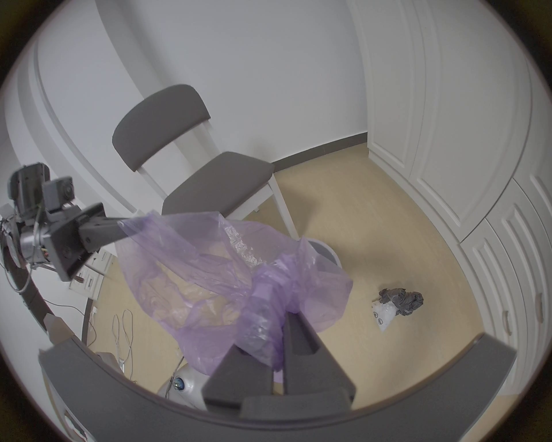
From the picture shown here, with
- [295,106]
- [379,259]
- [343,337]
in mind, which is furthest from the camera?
[295,106]

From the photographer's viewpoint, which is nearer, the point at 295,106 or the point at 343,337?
the point at 343,337

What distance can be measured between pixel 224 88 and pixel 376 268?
1204mm

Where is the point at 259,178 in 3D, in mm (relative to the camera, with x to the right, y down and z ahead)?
(-43, -114, 383)

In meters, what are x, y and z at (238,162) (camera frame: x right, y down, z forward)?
(-0.127, -0.199, 0.476)

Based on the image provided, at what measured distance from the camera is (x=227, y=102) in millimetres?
722

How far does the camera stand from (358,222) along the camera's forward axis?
677mm

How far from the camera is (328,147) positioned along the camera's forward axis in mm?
1050

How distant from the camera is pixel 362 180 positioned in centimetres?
82.0

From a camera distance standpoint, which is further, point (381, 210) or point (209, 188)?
point (381, 210)

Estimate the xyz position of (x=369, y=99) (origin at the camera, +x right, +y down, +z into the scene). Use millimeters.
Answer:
(527, -686, 596)

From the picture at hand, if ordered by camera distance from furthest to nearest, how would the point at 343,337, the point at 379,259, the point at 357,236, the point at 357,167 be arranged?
the point at 357,167 → the point at 357,236 → the point at 379,259 → the point at 343,337

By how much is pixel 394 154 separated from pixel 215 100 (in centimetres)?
106.8

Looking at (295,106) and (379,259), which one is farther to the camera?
(295,106)

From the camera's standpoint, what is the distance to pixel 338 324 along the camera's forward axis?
0.46 metres

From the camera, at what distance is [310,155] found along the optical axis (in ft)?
3.56

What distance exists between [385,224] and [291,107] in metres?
0.87

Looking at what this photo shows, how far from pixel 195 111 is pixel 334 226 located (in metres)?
0.80

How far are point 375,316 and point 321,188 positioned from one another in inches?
28.74

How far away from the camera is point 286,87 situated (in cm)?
70.1

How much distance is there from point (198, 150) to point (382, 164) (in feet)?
3.94

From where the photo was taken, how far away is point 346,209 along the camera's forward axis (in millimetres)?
744

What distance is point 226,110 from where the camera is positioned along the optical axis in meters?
0.75
